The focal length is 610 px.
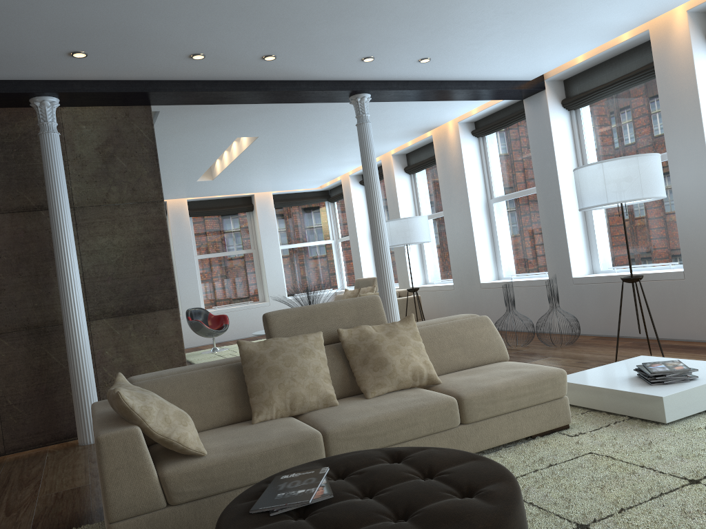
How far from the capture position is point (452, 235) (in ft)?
30.3

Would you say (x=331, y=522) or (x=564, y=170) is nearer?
(x=331, y=522)

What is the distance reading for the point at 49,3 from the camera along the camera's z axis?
3732mm

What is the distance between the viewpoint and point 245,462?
2.79 metres

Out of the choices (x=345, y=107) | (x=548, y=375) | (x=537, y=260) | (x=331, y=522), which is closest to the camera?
(x=331, y=522)

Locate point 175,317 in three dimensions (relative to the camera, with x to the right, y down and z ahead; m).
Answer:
(-1.65, 0.50, 5.68)

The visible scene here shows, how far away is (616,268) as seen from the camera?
6.94 metres

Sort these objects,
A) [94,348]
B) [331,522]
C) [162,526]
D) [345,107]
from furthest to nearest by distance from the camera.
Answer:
1. [345,107]
2. [94,348]
3. [162,526]
4. [331,522]

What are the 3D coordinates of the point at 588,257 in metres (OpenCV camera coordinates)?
(2.78, -0.09, 7.23)

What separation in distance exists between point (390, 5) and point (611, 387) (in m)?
3.04

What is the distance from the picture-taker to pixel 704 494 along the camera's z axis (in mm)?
2498

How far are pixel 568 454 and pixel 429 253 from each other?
24.4ft

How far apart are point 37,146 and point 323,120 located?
3344mm

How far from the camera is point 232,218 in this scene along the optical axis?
1320cm

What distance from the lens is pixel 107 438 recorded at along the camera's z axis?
257cm

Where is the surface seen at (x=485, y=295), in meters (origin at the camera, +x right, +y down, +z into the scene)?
(1.88, 0.44, 8.66)

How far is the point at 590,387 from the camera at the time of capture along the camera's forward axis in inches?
153

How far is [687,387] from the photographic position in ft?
11.6

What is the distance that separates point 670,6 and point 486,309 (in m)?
4.54

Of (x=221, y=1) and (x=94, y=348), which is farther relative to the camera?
(x=94, y=348)

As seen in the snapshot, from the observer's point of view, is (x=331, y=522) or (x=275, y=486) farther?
(x=275, y=486)

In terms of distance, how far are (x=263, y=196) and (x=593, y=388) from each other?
10.1 m

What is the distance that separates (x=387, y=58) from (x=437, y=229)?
491 centimetres
